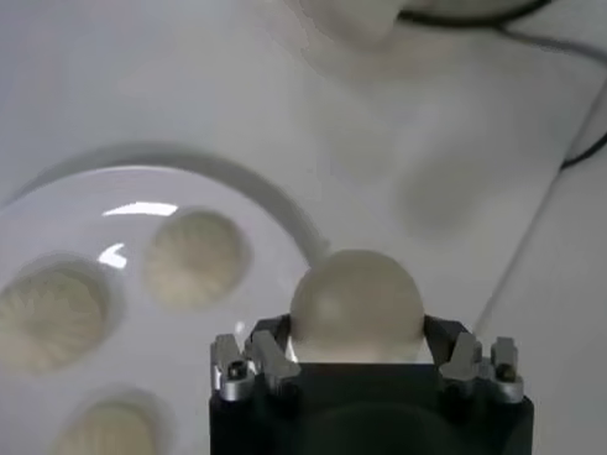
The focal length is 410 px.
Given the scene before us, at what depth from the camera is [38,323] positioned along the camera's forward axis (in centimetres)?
38.2

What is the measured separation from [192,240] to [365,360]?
0.233 metres

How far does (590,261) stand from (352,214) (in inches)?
12.88

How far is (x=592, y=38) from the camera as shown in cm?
47.2

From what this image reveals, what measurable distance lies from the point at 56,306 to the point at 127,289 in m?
0.061

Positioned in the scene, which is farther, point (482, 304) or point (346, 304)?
point (482, 304)

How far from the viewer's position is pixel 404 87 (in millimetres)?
433

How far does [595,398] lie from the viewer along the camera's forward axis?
505mm

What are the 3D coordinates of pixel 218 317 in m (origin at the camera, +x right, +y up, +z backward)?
(-0.083, -0.089, -0.410)

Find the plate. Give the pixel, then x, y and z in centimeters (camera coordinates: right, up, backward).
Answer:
[24, 210], at (-23.5, 1.4, -36.1)

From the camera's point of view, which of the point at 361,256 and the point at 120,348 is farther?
the point at 120,348

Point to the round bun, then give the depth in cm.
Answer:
(356, 306), 22.5 cm

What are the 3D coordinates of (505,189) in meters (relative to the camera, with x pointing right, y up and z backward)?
(0.240, 0.045, -0.461)

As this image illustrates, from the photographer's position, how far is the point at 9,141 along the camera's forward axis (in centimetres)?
37.4

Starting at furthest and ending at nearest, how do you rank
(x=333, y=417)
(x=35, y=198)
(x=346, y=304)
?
(x=35, y=198) > (x=346, y=304) > (x=333, y=417)

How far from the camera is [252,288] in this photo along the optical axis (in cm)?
41.1

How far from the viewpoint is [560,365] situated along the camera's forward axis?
491 millimetres

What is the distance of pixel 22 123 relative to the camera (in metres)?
0.375

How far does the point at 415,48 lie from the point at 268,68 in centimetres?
16.3
